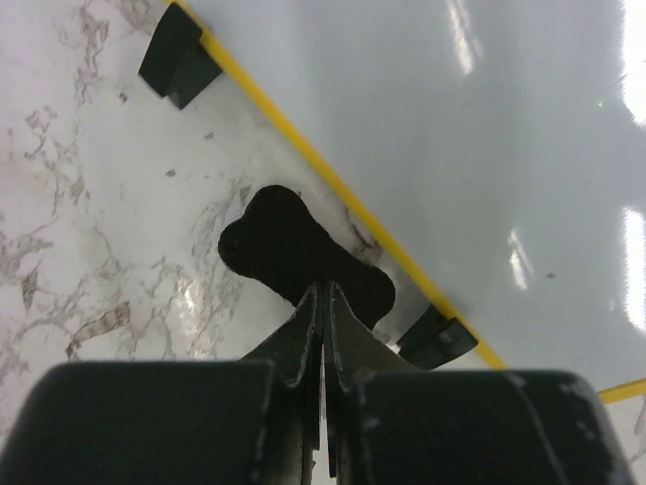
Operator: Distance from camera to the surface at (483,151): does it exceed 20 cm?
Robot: No
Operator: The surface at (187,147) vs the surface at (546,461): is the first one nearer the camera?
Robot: No
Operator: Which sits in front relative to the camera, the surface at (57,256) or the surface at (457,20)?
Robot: Should be the surface at (457,20).
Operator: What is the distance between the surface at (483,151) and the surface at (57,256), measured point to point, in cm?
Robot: About 17.6 cm.
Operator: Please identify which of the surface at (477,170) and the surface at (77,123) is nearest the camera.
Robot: Looks like the surface at (477,170).
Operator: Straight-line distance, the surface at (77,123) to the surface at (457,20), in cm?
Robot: Best guess: 15.6 cm.
